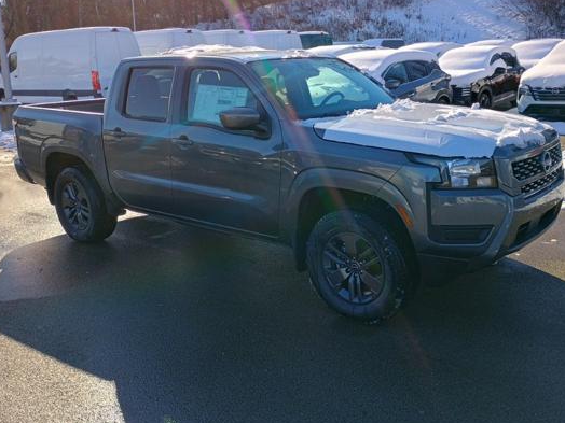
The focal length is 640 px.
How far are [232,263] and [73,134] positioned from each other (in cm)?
205

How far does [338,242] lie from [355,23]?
125ft

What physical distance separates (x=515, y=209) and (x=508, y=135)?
0.54m

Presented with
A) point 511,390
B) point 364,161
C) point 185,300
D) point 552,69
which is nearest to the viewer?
point 511,390

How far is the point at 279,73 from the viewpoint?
506 centimetres

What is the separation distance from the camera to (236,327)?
4.55m

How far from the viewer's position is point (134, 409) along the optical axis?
11.8ft

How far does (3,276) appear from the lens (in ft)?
19.4

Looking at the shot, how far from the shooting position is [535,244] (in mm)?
5943

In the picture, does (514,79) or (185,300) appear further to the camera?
(514,79)

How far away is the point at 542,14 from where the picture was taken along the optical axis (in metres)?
34.3

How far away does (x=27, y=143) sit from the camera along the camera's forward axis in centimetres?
697

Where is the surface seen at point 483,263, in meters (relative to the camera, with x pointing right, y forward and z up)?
(1.28, 4.02, -0.33)

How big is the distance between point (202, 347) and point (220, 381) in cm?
50

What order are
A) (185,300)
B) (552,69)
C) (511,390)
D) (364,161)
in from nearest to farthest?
(511,390) → (364,161) → (185,300) → (552,69)

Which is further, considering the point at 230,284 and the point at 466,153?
the point at 230,284

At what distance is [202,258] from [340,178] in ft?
7.27

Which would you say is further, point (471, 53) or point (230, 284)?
point (471, 53)

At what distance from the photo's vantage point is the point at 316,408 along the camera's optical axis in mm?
3492

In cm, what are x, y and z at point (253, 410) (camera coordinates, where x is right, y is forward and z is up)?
(-15, 350, -109)

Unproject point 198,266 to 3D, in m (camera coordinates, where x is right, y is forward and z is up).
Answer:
(-0.76, 5.87, -0.50)

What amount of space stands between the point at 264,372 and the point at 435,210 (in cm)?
145

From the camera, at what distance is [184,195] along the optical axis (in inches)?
211
